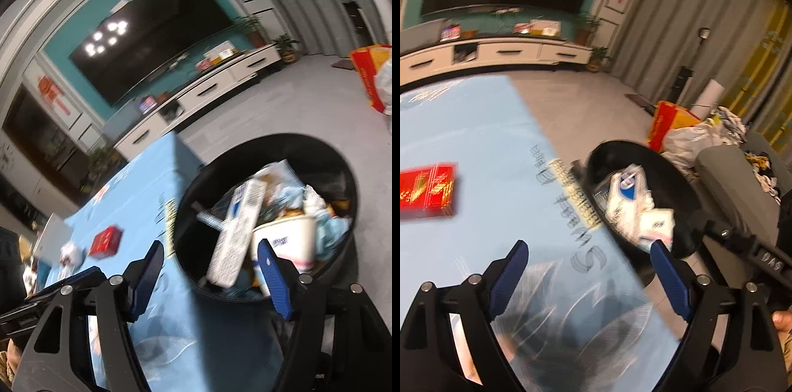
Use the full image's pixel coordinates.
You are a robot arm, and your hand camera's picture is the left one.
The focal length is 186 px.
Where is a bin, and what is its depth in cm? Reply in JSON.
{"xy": [351, 187], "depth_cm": 14.3}
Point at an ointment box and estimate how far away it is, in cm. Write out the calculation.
Pixel: (238, 233)
Edges: (222, 227), (251, 236)
Apparent size = sqrt((251 - 222)^2 + (236 - 227)^2) = 30 px
Real size ≈ 3.7 cm
Distance from the camera = focal length * real size / apparent size = 186 * 3.7 / 30 = 22.9 cm
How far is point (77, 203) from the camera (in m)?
2.462
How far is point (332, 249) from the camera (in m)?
0.175
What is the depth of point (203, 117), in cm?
179.3
